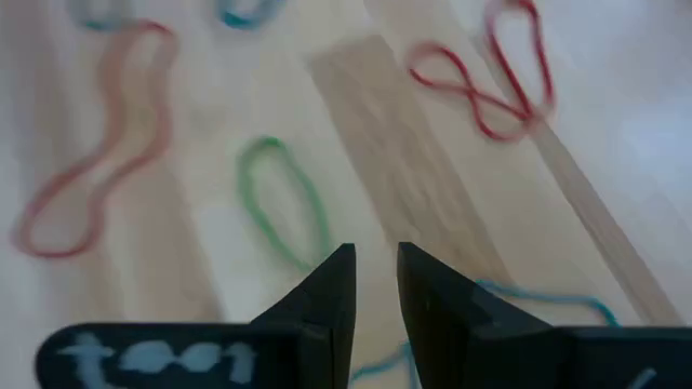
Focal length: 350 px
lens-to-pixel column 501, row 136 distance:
18.3 cm
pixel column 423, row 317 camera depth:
8.0 cm
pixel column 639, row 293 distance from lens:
16.2 cm
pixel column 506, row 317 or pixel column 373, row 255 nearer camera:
pixel column 506, row 317
